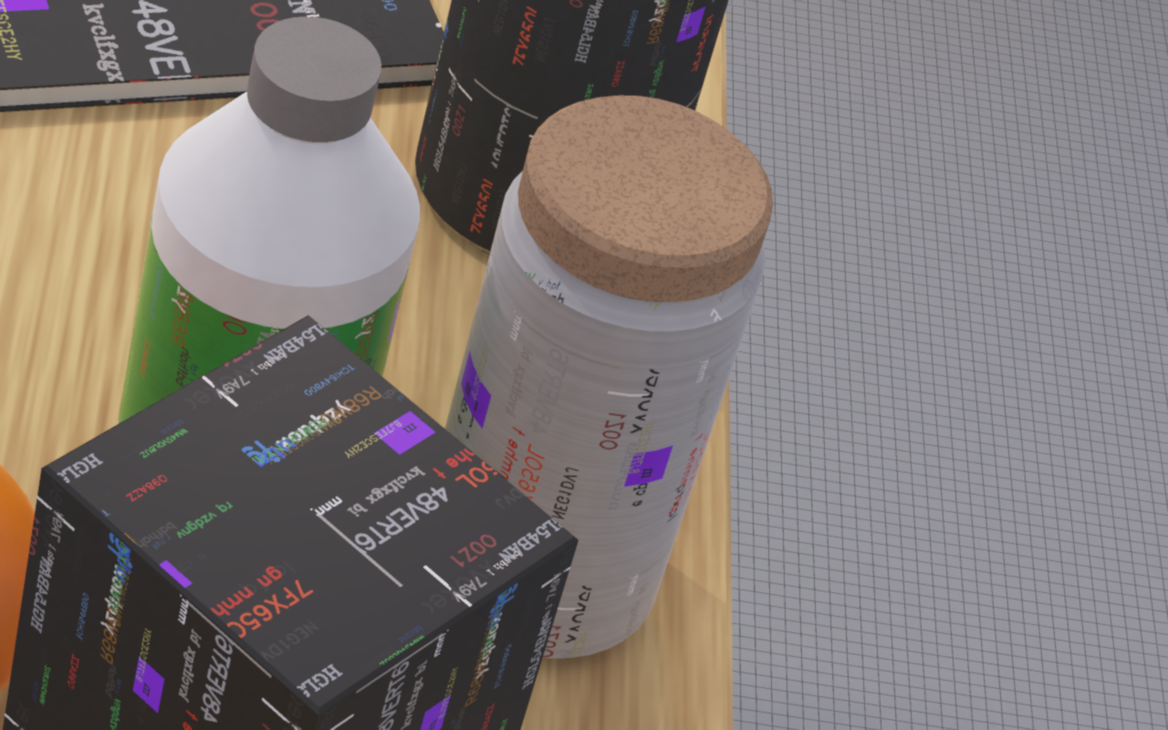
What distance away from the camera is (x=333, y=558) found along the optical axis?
65.5cm

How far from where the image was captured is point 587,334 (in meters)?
0.825

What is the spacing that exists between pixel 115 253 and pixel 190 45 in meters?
0.084

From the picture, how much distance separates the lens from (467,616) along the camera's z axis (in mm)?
654

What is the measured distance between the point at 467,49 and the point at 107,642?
34.3cm

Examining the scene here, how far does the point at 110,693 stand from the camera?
675mm

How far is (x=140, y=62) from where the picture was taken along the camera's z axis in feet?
3.370

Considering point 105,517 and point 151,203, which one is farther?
point 151,203

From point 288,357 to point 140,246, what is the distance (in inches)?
12.03

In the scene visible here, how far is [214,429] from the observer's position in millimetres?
672

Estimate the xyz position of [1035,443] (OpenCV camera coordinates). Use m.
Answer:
(0.302, 0.052, 2.385)

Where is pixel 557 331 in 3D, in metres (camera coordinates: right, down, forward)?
(-0.006, -0.008, 0.829)

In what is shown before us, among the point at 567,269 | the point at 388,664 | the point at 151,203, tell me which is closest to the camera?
the point at 388,664

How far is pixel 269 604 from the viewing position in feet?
2.113

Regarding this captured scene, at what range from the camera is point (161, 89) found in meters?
1.030

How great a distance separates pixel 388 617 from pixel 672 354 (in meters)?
0.197

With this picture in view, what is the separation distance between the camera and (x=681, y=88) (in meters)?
0.977

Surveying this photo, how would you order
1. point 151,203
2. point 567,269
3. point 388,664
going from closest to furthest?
1. point 388,664
2. point 567,269
3. point 151,203

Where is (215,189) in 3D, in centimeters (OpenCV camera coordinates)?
(-8.7, -4.2, 84.3)

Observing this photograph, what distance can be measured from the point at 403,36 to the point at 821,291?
1.406m

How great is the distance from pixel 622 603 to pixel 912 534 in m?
1.418

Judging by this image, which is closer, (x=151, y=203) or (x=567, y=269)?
(x=567, y=269)

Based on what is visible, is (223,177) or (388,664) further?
(223,177)
